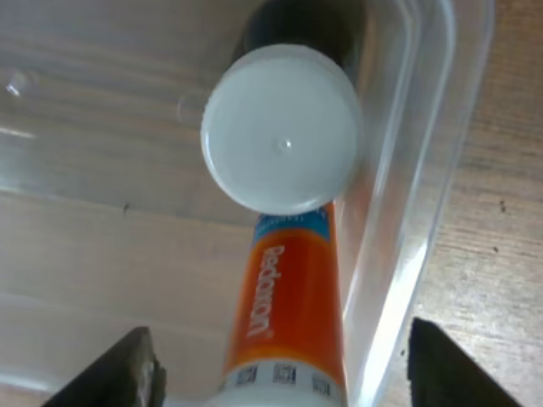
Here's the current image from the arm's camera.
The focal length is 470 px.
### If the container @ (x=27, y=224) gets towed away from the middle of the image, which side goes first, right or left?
left

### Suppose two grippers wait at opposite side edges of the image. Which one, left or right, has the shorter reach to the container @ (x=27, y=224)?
left

